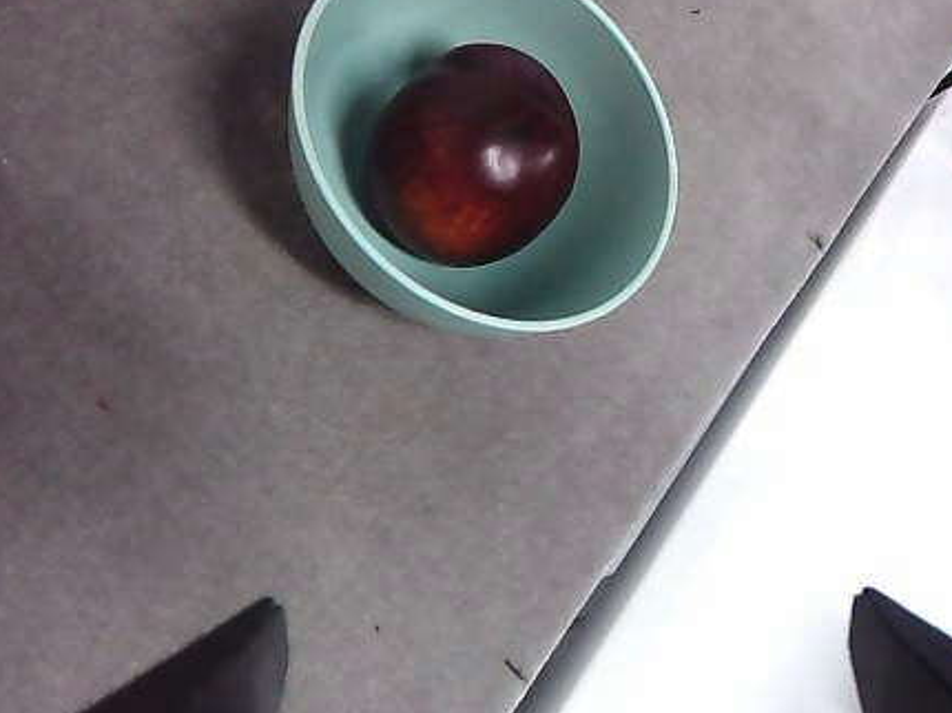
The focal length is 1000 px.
right shift needed to reach the bowl near <339, 114>? (yes/no)
no
how much further forward from the gripper tips to the bowl near <339, 114>
218 millimetres
